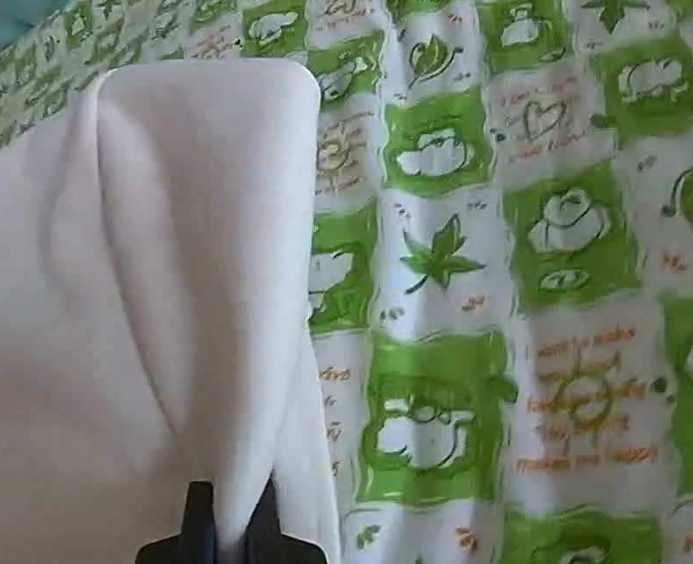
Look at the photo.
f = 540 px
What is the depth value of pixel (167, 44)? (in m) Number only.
0.294
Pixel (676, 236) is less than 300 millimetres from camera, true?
yes
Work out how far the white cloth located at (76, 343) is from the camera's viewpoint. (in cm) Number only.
12.8
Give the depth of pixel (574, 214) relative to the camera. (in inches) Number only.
5.6
